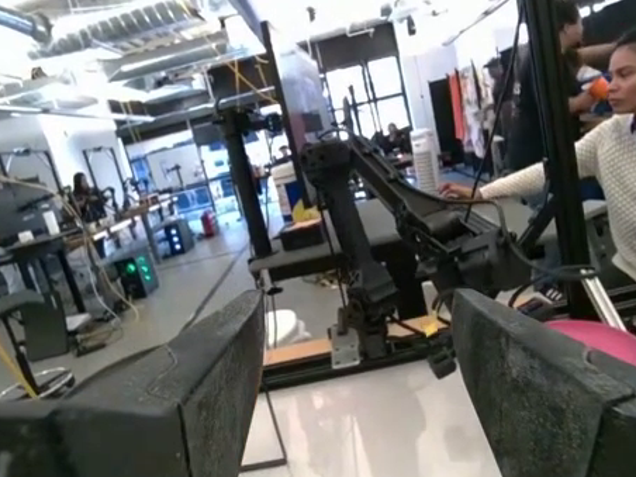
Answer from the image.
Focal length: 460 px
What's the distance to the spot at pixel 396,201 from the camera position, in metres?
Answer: 0.653
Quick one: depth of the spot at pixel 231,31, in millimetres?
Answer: 4539
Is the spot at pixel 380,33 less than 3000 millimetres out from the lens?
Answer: no
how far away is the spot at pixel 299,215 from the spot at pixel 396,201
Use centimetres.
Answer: 59.9
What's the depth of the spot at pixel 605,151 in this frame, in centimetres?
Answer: 125.3
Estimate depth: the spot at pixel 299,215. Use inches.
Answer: 48.4
